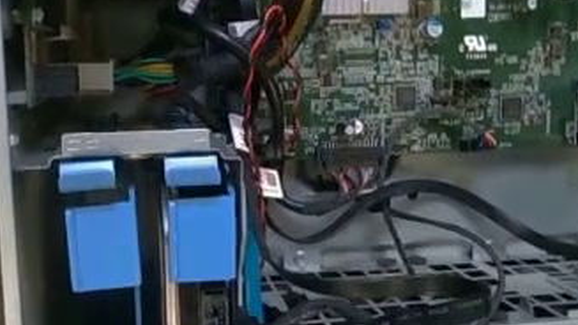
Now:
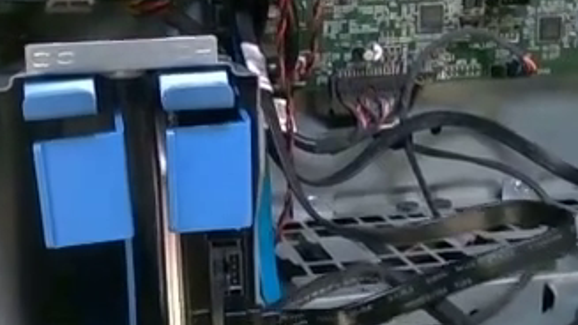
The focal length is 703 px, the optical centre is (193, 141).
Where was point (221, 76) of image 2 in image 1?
[212, 160]
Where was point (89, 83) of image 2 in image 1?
[109, 164]
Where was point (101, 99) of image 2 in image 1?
[118, 176]
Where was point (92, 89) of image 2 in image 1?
[112, 168]
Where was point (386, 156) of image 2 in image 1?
[365, 218]
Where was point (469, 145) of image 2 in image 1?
[440, 210]
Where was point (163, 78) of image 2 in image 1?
[167, 161]
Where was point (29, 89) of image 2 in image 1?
[63, 168]
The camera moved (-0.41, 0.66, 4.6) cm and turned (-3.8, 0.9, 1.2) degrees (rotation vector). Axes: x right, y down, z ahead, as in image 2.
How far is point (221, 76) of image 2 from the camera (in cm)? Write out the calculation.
Same point in image 1: (212, 160)
Lens distortion: small
Without the rotation = (212, 160) rotated by (3.8, -0.9, -1.2) degrees = (201, 113)
Disparity in y = 113 − 76 = 37 px
Pixels from centre = 113 − 141 = -28 px
Depth = (focal length × move down − pixels from centre × move ahead) / disparity = (703 × 0.66 − (-28) × 4.6) / 37 = (463.98 − (-128.8)) / 37 = 592.78 / 37 = 16.0 cm
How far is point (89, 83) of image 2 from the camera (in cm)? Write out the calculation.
Same point in image 1: (109, 164)
Lens distortion: small
Without the rotation = (109, 164) rotated by (3.8, -0.9, -1.2) degrees = (98, 119)
Disparity in y = 119 − 83 = 36 px
Pixels from centre = 119 − 141 = -22 px
Depth = (focal length × move down − pixels from centre × move ahead) / disparity = (703 × 0.66 − (-22) × 4.6) / 36 = (463.98 − (-101.2)) / 36 = 565.18 / 36 = 15.7 cm
